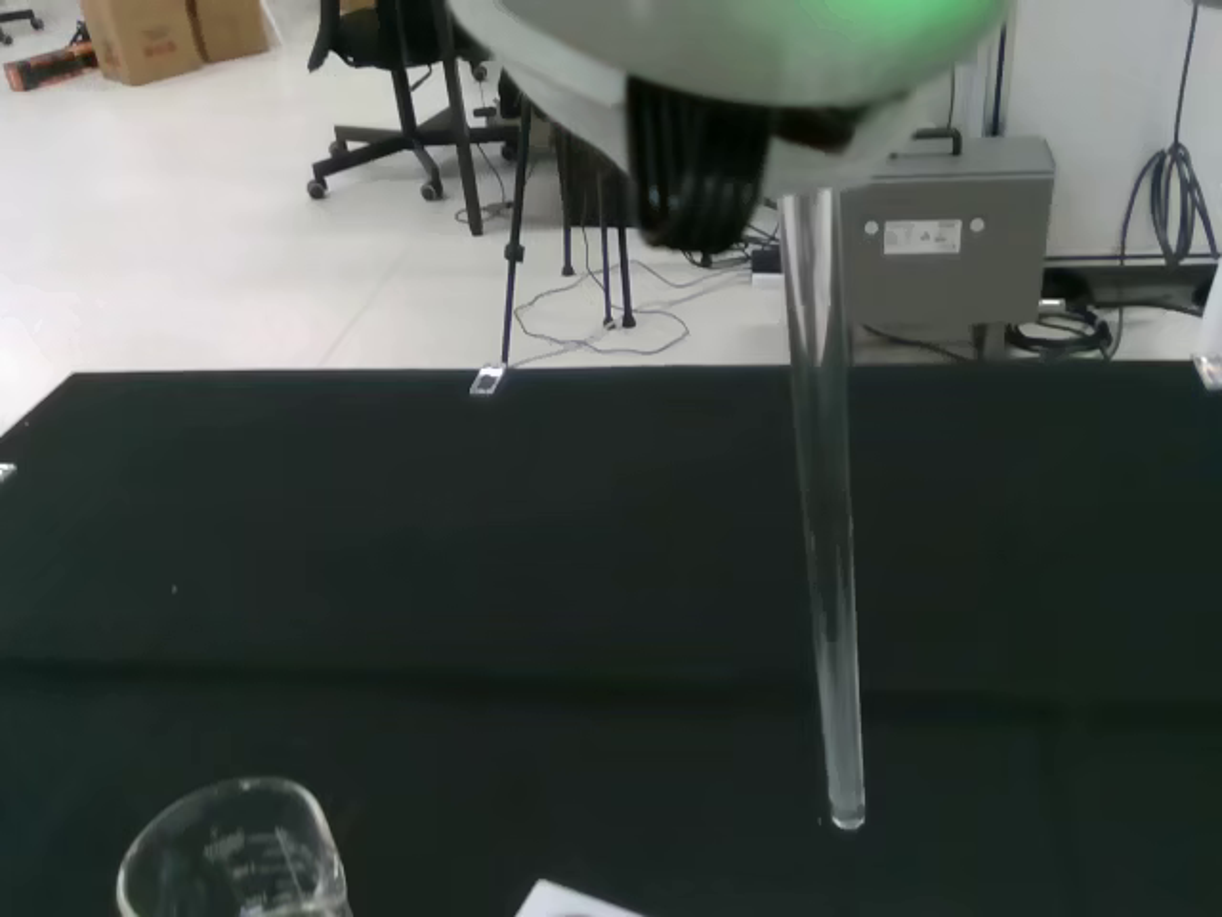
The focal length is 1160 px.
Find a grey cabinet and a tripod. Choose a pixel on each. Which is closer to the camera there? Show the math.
Grey cabinet: pixel (953, 241), depth ~ 214.8 cm
Tripod: pixel (568, 255), depth ~ 291.0 cm
Compare the depths: 214.8 < 291.0
Closer to the camera: grey cabinet
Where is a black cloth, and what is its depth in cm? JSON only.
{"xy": [382, 533], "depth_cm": 70.9}
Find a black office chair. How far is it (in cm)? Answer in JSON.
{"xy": [405, 107], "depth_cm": 335.2}
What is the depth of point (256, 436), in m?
0.823
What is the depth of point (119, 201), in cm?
348.3
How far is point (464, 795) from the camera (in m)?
0.527
